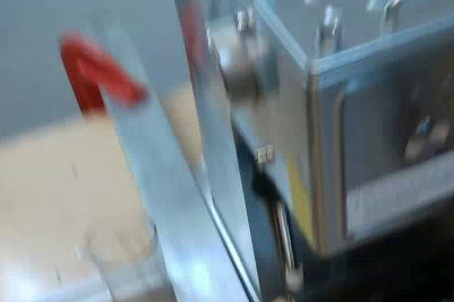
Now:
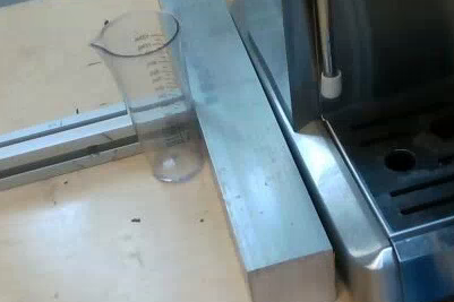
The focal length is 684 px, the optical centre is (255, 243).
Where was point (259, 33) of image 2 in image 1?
[225, 217]
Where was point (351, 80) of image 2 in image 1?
[311, 271]
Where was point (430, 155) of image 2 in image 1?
out of view
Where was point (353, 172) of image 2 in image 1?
out of view
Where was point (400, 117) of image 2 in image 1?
[355, 296]
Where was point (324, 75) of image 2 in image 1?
[288, 269]
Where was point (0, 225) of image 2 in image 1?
out of view
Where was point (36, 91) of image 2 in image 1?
[16, 253]
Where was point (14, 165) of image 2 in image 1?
out of view
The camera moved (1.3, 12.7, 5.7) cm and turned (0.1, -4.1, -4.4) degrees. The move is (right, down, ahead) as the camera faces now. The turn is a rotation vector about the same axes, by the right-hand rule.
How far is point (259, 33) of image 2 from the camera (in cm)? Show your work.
Match in image 1: (225, 217)
Lens distortion: small
With the camera's turn undone = (225, 217) rotated by (-0.1, 4.1, 4.4) degrees = (276, 218)
Parallax in y = 218 - 33 = 185 px
Pixels from centre = 218 - 243 = -25 px
Depth = (focal length * move down - pixels from centre * move ahead) / parallax = (684 * 12.7 - (-25) * 5.7) / 185 = (8686.8 - (-142.5)) / 185 = 8829.3 / 185 = 47.7 cm
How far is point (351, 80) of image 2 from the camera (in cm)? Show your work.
Match in image 1: (311, 271)
Lens distortion: small
With the camera's turn undone = (311, 271) rotated by (-0.1, 4.1, 4.4) degrees = (358, 279)
Parallax in y = 279 - 80 = 199 px
Pixels from centre = 279 - 243 = 36 px
Depth = (focal length * move down - pixels from centre * move ahead) / parallax = (684 * 12.7 - 36 * 5.7) / 199 = (8686.8 - 205.2) / 199 = 8481.6 / 199 = 42.6 cm
